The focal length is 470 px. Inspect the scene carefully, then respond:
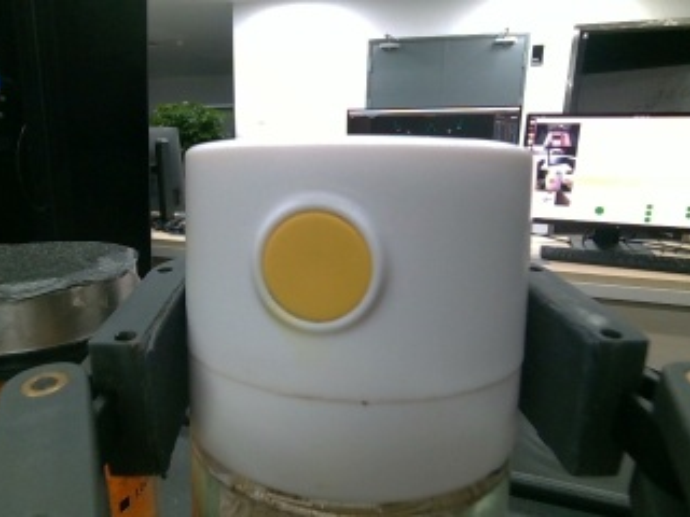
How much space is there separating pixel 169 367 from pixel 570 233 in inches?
73.24

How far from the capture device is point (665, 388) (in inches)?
2.67

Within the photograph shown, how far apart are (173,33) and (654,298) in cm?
466.4

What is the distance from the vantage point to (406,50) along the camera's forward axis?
391.9 centimetres

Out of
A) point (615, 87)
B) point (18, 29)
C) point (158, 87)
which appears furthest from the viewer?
point (158, 87)

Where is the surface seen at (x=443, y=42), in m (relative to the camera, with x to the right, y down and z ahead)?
(0.776, -1.733, 3.822)

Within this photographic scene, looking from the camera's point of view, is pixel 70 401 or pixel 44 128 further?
pixel 44 128

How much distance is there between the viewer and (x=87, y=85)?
1292 millimetres

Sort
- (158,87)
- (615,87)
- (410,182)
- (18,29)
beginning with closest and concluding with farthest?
(410,182) < (18,29) < (615,87) < (158,87)

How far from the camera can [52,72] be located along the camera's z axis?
50.00 inches

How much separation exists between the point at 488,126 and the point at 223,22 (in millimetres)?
3665

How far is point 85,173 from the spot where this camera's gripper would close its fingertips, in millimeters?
1468

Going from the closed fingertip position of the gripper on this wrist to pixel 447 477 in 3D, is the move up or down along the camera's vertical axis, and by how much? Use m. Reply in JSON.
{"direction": "down", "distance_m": 0.023}

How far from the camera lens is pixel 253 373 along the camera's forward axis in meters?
0.07

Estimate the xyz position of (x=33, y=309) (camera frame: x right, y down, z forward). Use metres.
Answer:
(-0.075, 0.012, 0.106)

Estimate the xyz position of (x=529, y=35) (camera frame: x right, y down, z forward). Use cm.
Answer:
(139.9, -170.7, 370.8)

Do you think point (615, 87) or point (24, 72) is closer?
point (24, 72)

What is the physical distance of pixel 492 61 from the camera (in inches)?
146.91

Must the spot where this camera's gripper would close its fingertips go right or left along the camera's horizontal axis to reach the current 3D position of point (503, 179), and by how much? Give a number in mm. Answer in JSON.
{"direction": "right", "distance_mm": 23}

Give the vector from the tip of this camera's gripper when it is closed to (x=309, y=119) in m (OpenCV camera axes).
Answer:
(-0.333, -1.292, 4.203)

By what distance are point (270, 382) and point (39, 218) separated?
1552mm

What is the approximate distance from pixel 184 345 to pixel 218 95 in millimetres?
4894

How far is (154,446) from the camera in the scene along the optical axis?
0.229ft

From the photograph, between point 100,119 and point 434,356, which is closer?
point 434,356

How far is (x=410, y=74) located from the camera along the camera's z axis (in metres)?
3.94

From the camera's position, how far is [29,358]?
107mm

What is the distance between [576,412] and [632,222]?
1696 millimetres
